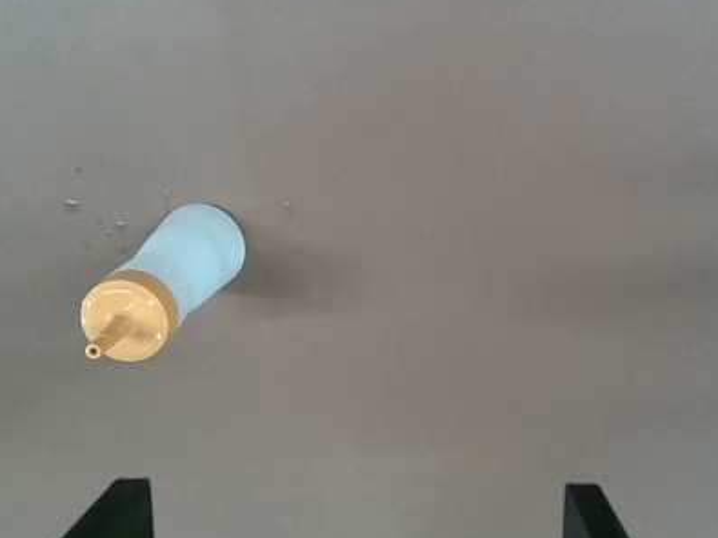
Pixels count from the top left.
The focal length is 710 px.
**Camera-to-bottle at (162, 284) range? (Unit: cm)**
43.8 cm

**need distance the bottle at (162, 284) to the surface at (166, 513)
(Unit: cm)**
32.1 cm

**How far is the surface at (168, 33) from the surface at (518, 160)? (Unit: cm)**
28.2 cm

